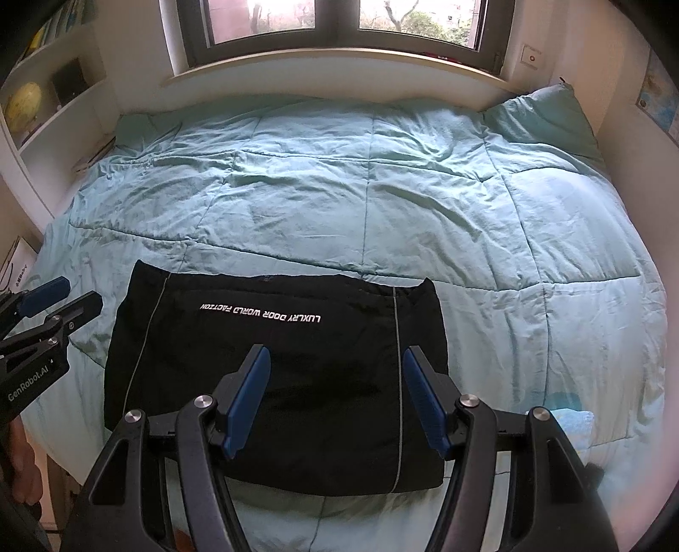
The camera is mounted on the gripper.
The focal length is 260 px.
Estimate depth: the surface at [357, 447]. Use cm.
29.5cm
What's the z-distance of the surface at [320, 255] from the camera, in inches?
18.2in
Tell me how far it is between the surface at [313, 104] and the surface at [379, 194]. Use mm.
453mm
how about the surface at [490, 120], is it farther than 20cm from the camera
yes
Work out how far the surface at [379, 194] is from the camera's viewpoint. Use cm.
53.9cm
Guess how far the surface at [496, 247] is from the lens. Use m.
0.450m
